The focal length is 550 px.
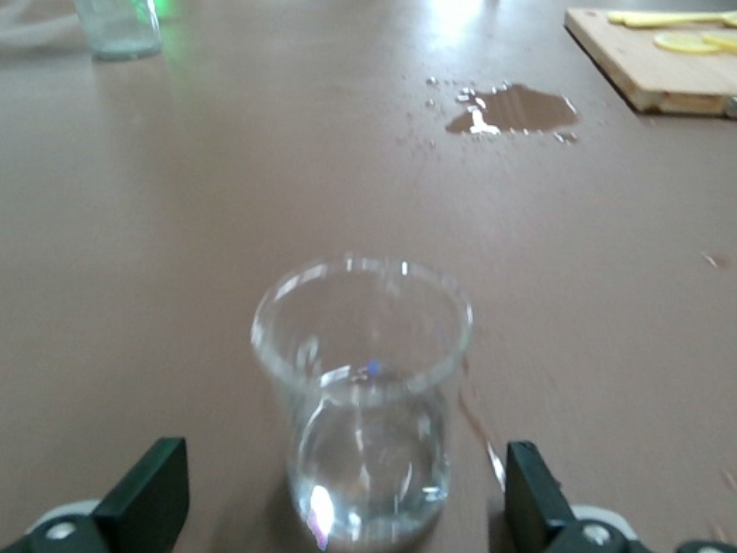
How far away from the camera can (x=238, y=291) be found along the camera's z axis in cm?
22.4

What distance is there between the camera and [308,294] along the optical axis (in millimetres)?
222

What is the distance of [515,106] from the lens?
0.405m

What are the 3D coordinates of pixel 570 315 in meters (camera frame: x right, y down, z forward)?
(0.078, 0.015, 0.209)

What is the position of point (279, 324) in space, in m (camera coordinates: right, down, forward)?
(-0.034, 0.018, 0.207)

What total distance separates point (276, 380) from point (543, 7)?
0.740 m

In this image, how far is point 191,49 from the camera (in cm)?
55.6

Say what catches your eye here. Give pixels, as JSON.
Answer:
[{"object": "rounded glass", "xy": [360, 401]}]

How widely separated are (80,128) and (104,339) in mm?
240

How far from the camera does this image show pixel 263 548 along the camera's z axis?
139 millimetres

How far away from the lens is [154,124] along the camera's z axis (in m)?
0.383

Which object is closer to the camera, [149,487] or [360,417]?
[149,487]

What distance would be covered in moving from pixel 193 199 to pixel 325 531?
0.658 ft

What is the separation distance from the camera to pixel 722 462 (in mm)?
155

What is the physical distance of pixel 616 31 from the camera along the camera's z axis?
1.772ft

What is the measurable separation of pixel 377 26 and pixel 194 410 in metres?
0.586

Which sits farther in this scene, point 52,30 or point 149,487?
point 52,30
